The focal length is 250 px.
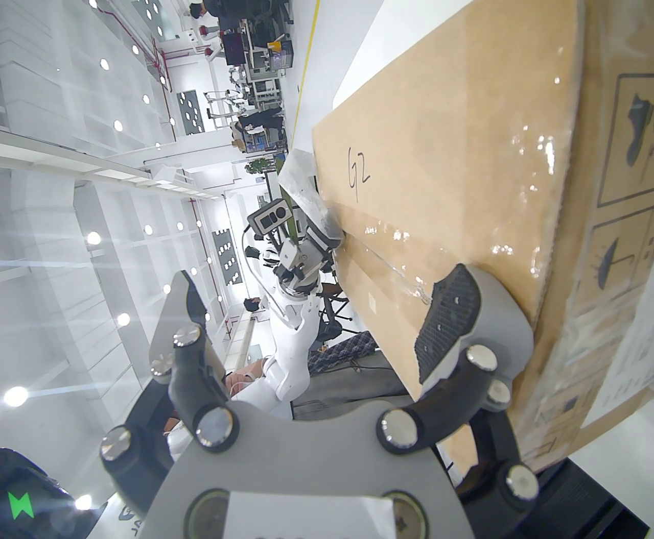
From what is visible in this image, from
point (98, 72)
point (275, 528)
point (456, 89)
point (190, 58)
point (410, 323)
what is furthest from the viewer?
point (190, 58)

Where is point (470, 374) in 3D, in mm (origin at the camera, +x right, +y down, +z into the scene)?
(41, 30, 62)

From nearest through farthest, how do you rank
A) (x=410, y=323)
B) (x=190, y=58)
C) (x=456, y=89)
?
1. (x=456, y=89)
2. (x=410, y=323)
3. (x=190, y=58)

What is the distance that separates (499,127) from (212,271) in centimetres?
727.6

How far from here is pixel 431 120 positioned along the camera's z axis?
88mm

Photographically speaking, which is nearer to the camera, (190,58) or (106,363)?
(106,363)

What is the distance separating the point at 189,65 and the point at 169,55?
55.6 centimetres

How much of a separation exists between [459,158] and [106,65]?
6.638 m

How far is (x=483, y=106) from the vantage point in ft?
0.217

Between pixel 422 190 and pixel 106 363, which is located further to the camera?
pixel 106 363

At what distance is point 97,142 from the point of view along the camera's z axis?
3976 mm

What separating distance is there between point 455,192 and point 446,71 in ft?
0.131

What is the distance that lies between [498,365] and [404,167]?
9.1 cm

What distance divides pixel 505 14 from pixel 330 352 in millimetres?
1043

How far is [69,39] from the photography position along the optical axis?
331.7 cm

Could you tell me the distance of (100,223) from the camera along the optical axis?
4.162m

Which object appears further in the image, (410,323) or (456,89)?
(410,323)

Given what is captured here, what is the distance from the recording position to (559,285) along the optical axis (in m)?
0.060

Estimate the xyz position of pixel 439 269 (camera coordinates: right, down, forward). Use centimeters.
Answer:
(5.7, 0.3, 11.1)

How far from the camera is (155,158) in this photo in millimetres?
5124

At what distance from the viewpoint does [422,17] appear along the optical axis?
0.281m

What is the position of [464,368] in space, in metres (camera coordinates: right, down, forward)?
(0.040, 0.029, 0.064)

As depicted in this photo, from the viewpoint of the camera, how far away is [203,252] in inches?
264.68
